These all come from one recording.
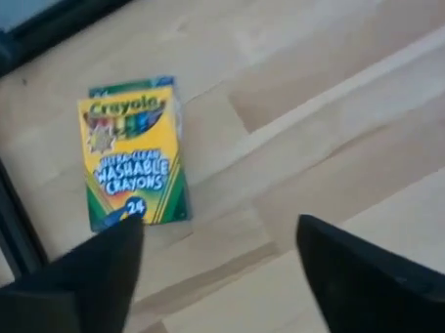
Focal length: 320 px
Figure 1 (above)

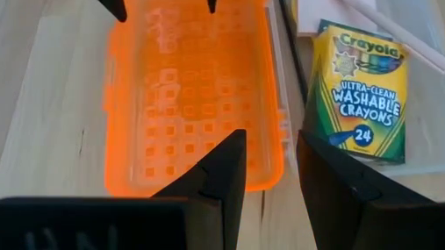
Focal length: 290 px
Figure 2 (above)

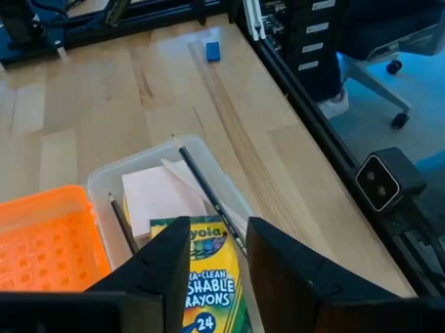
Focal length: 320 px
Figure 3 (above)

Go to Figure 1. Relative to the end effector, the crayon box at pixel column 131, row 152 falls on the left.
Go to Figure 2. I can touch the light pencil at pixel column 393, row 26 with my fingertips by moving 11.2 cm right, 2.9 cm up and 14.6 cm forward.
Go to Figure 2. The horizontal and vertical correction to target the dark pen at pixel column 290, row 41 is 3.1 cm right and 1.2 cm up.
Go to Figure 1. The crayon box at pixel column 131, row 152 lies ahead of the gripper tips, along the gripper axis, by 12.1 cm.
